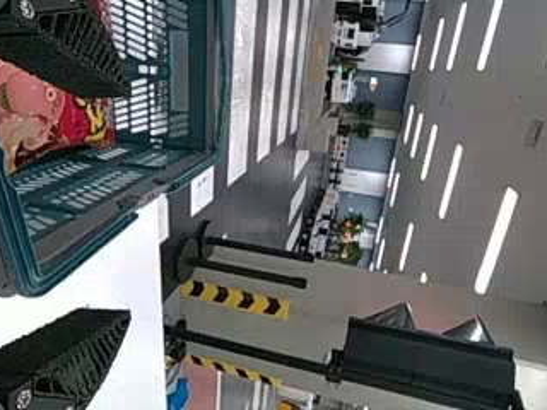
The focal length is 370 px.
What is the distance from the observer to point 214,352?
9.207 feet

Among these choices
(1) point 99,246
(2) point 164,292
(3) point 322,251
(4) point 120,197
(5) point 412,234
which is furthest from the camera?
(3) point 322,251

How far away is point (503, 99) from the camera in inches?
176.62

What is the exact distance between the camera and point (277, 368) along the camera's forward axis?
2708 millimetres

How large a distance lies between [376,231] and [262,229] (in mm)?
9844

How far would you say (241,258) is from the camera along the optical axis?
3.194 metres

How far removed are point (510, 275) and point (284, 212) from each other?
383.1 centimetres

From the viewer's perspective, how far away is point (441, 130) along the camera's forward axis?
744.1 centimetres

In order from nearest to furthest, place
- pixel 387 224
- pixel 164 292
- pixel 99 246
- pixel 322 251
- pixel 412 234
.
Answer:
pixel 99 246 → pixel 164 292 → pixel 412 234 → pixel 322 251 → pixel 387 224

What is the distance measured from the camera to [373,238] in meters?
14.037

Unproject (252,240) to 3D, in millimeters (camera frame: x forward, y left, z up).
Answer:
(4652, 268, -440)

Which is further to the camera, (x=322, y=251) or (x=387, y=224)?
(x=387, y=224)

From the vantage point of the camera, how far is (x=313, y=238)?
9.835 metres

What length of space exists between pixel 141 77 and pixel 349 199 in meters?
14.976

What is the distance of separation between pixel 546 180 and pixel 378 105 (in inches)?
437.91

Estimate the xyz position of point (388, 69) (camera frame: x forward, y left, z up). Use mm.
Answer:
(13219, -4116, 4856)

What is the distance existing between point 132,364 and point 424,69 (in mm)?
11797

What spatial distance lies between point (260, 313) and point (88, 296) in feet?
7.166

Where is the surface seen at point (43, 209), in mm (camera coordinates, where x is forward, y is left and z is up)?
(286, 180, -3)

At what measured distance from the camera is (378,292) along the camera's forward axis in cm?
282.8

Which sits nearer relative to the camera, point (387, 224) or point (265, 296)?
point (265, 296)

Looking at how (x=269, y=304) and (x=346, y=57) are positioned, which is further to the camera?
(x=346, y=57)

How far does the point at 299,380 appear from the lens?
268.6cm
